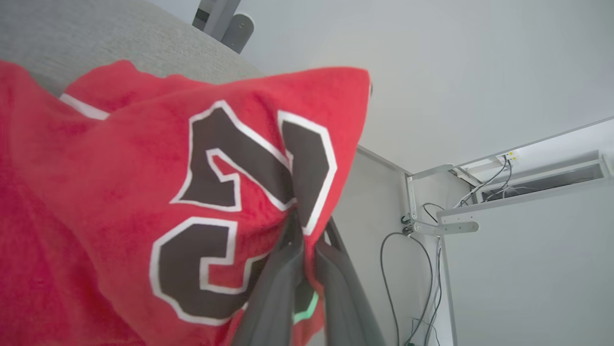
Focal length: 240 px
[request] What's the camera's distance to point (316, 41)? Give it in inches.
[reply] 19.3 inches
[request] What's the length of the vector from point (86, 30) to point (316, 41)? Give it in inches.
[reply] 15.8 inches
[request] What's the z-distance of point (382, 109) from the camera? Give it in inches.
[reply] 26.6 inches
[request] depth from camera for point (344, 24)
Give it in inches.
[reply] 17.9 inches
